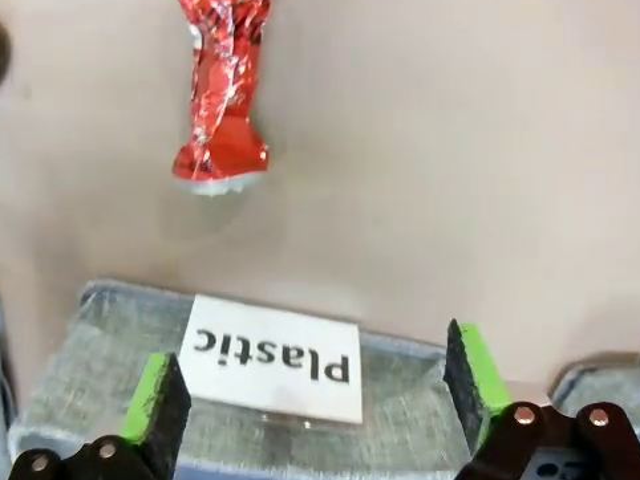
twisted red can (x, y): (222, 68)
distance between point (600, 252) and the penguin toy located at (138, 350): no penguin toy visible
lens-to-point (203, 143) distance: 8.7 in
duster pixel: no duster visible
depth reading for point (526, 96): 10.7 in
